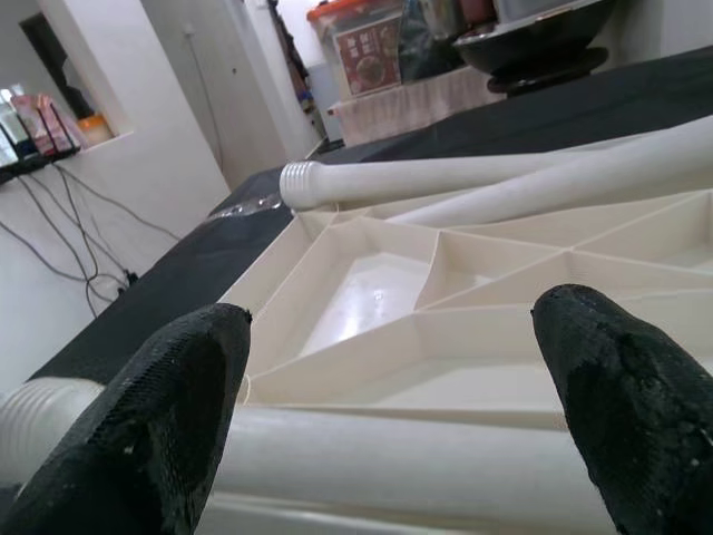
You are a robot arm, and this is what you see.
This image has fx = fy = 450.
So which is further, point (472, 220) or point (428, 29)? point (428, 29)
Which is closest to the camera between point (507, 80) and point (399, 108)? point (507, 80)
Tell me the distance from the camera to point (515, 503). Answer in cm. 14 cm
how far between point (399, 108) and point (472, 220)
Answer in cm. 108 cm
Estimate depth: point (478, 196). Answer in cm. 37 cm
How far apart are point (515, 503) and point (507, 80) in real space, point to point? Answer in cm. 110 cm
Give me the depth of point (426, 253). Answer in cm. 36 cm
